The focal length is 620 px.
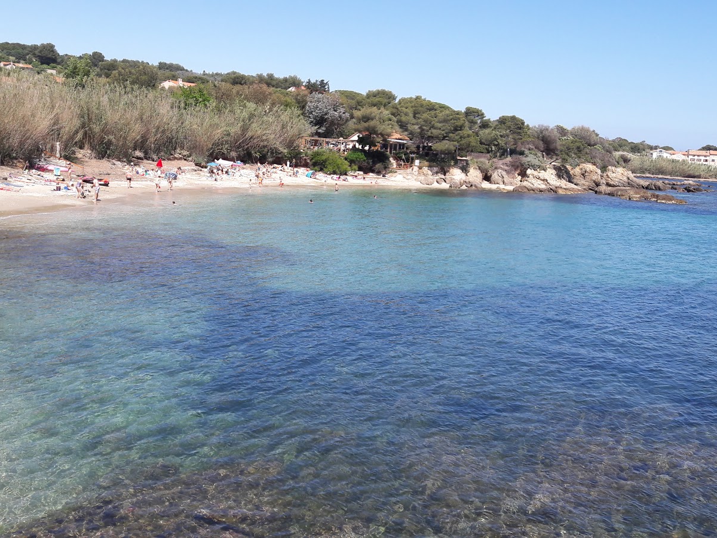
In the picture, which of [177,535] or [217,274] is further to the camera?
[217,274]

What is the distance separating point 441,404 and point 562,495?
3484 millimetres

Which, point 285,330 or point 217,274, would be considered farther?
point 217,274

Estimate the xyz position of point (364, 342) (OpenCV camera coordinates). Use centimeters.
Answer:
(14, 192, 1635)

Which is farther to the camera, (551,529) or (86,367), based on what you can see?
(86,367)

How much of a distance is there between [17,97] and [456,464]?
149 feet

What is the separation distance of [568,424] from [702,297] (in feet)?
50.6

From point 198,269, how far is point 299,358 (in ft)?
34.0

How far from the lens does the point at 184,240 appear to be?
29.6 m

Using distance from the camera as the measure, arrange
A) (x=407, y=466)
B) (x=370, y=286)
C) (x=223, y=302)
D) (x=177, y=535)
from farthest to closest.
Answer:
(x=370, y=286), (x=223, y=302), (x=407, y=466), (x=177, y=535)

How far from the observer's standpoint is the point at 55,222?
31.3 meters

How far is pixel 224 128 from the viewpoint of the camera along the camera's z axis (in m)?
65.4

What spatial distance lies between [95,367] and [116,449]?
12.5ft

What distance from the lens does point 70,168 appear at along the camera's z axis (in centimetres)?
4853

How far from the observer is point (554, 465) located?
10.4 m

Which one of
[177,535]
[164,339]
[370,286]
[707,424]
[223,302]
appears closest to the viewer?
[177,535]

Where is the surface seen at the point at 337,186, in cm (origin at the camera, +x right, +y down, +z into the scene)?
(-217, -866, 6522)

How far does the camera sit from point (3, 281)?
1945 cm

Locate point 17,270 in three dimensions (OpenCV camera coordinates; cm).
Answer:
(-1164, 5, 2096)

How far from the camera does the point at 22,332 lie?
15.0 metres

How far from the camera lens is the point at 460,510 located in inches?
352

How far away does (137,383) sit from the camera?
12.5 m

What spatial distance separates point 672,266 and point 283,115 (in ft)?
164
